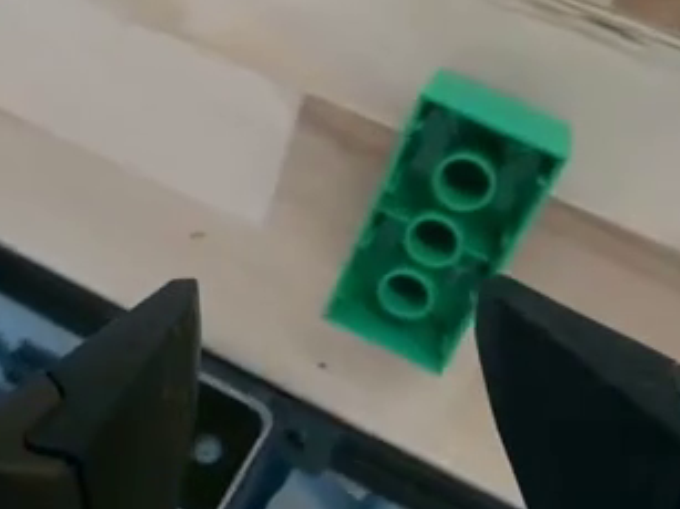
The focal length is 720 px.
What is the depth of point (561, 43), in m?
0.15
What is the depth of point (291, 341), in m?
0.21
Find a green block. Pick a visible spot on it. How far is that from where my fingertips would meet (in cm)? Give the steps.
Where the fingertips would meet: at (348, 303), depth ≈ 10.9 cm
Green block: at (483, 147), depth ≈ 14.7 cm
Forward = object depth - fingertip depth = 14.7 - 10.9 = 3.8 cm
Right of the fingertips ≈ 3.1 cm
Down from the fingertips ≈ -2.5 cm
Distance = sqrt(forward^2 + right^2 + down^2) = sqrt(3.8^2 + 3.1^2 + (-2.5)^2) = 5.5 cm
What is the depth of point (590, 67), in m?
0.15
